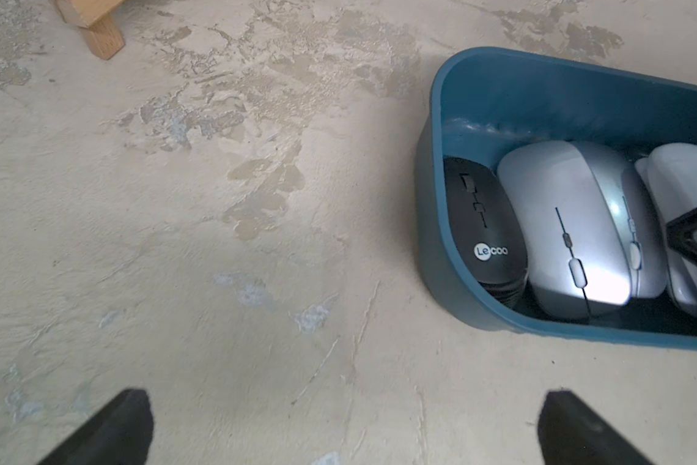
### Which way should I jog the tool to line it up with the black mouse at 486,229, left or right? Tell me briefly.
The black mouse at 486,229 lies to the gripper's right.

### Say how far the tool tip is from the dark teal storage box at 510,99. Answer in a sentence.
The separation between the fingertips and the dark teal storage box at 510,99 measures 9.5 in.

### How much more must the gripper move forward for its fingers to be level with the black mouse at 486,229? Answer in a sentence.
The black mouse at 486,229 lies ahead of the gripper tips, along the gripper axis, by 5.4 in.

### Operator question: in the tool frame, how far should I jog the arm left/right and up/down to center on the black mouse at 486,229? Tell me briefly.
Move 3.1 in to the right and 1.8 in down.

